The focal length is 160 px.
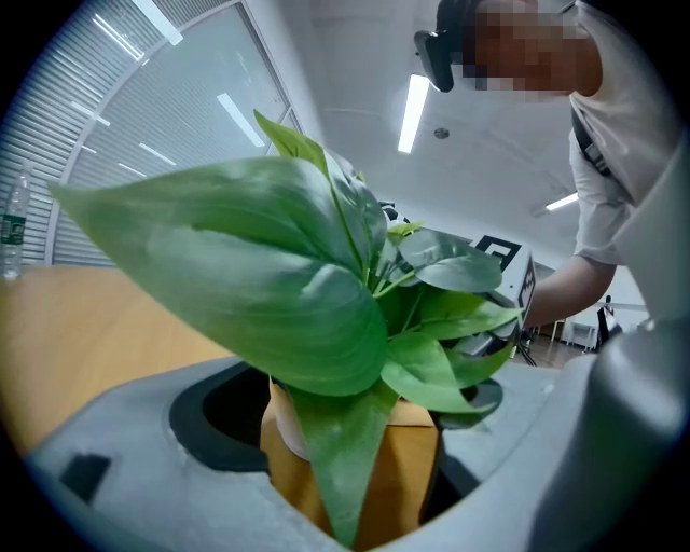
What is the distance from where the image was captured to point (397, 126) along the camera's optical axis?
1.926m

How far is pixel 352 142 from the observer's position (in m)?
2.493

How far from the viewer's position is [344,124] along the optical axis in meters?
2.134

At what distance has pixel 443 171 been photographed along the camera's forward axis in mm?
2262

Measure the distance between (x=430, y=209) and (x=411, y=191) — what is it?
566mm

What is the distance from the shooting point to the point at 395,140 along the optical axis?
2200mm

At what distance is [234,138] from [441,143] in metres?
2.542

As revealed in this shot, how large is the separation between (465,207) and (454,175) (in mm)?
716

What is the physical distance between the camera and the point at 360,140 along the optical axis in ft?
7.881

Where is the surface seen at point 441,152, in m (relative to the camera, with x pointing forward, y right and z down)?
(1.935, 1.447, -1.836)

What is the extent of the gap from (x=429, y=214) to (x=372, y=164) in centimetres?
156.3

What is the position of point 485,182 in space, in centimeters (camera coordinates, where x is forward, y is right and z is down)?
(191.1, 220.5, -143.1)

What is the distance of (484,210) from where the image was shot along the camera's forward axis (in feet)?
7.403

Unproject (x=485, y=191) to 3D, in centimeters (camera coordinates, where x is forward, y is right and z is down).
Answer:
(202.0, 228.4, -134.1)

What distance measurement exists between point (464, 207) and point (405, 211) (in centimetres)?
116.1

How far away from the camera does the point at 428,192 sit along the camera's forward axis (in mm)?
3043

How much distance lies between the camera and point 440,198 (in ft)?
9.678
